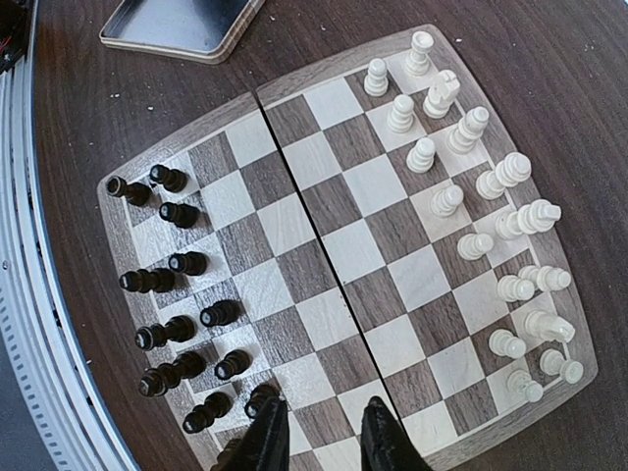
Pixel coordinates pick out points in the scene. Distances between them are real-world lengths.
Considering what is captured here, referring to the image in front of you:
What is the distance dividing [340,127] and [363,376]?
6.01 inches

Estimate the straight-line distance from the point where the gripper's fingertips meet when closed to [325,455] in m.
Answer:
0.123

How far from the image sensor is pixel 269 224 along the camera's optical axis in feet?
0.655

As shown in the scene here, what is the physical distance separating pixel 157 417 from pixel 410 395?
0.196m

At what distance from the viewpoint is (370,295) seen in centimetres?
18.8

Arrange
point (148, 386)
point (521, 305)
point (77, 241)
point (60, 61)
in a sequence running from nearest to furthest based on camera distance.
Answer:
point (148, 386)
point (521, 305)
point (77, 241)
point (60, 61)

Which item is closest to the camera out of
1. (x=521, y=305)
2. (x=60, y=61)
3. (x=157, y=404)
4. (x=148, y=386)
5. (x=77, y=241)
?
(x=148, y=386)

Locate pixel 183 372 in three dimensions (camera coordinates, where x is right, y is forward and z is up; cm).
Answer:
(-8.1, 17.6, -8.4)

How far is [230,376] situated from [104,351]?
0.148 meters

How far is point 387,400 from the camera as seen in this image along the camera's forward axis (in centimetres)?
18.0

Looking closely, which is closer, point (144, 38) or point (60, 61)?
point (144, 38)

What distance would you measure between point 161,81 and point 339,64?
0.527 ft

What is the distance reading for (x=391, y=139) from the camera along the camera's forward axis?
0.650 feet

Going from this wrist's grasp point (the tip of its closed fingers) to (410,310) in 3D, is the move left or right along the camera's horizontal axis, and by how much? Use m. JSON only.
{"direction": "right", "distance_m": 0.051}

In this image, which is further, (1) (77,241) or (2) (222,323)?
(1) (77,241)

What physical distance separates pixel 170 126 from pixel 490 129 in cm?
24.1

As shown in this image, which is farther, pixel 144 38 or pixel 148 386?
pixel 144 38

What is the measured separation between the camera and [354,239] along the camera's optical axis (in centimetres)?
19.3

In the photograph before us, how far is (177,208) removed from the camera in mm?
186

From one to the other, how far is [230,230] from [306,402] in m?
0.117

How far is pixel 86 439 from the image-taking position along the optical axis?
0.222 meters

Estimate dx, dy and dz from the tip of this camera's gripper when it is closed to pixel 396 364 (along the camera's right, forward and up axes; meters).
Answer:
(0.044, 0.090, -0.023)

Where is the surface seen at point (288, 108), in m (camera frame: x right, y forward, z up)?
(-0.020, 0.207, 0.081)

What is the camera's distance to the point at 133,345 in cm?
22.7

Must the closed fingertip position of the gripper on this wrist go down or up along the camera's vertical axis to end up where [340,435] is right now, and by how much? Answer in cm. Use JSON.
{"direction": "down", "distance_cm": 7.1}

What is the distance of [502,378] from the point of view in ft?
0.568

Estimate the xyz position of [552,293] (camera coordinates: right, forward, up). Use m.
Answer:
(0.151, 0.176, -0.039)
